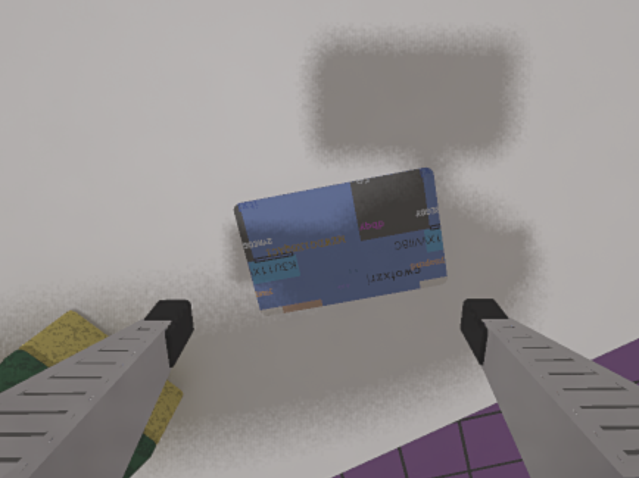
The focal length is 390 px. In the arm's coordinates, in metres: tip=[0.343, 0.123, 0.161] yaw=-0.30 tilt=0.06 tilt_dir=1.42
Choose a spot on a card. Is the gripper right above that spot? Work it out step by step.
Card: pixel (343, 241)
Spot straight below the gripper: (329, 237)
Offset right in the picture ≈ 0.006 m
Offset up in the picture ≈ -0.002 m
Picture right, in the arm's axes = (cos(yaw), sin(yaw)) = (cos(-0.30), sin(-0.30)) = (0.955, -0.296)
Picture up, in the arm's axes = (-sin(yaw), cos(yaw)) = (0.296, 0.955)
Move = offset right × picture right + offset up × picture up = 0.006 × (0.955, -0.296) + (-0.002) × (0.296, 0.955) = (0.005, -0.004) m
Target = tip + move = (0.343, 0.123) + (0.005, -0.004) = (0.348, 0.119) m
Length of the move = √(0.005² + (-0.004)²) = 0.006 m
Lined up (within 0.02 m)? 0.006 < 0.02, so yes
